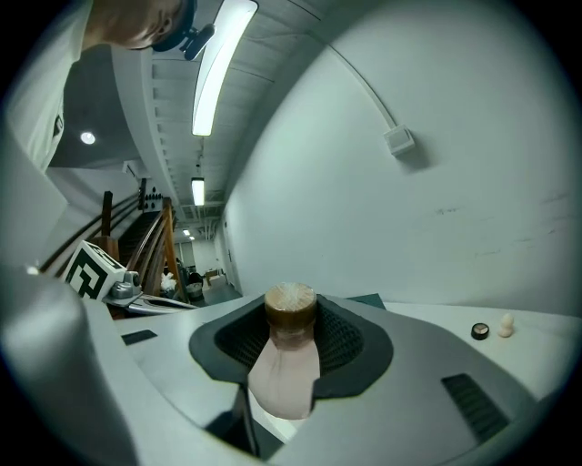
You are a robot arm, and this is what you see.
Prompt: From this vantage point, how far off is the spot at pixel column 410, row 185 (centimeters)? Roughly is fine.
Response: 37 centimeters

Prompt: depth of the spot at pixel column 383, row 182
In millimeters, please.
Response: 448 millimeters

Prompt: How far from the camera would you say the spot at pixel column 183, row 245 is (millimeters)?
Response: 3971 millimeters

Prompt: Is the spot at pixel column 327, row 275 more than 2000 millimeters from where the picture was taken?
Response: nope

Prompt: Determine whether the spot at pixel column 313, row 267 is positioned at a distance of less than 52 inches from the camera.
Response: yep

